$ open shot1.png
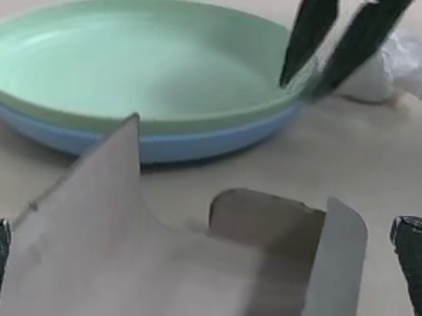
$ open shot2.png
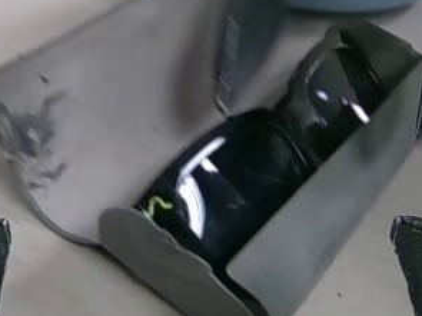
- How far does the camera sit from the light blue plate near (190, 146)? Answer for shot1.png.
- roughly 26.0 cm
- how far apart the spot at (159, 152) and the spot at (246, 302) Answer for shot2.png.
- roughly 8.3 cm
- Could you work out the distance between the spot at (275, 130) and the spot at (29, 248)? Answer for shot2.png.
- roughly 8.8 cm
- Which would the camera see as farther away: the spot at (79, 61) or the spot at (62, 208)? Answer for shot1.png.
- the spot at (79, 61)
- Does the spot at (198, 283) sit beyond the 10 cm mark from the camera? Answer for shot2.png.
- yes
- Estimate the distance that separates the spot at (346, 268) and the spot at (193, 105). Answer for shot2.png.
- roughly 8.8 cm
